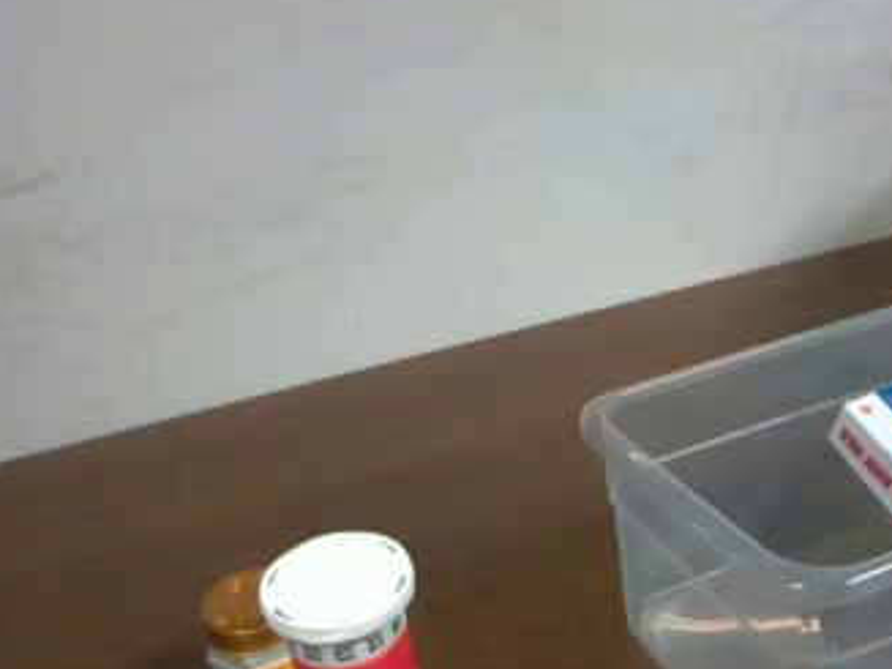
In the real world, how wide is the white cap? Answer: 0.033 m.
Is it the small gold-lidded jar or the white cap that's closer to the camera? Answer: The white cap.
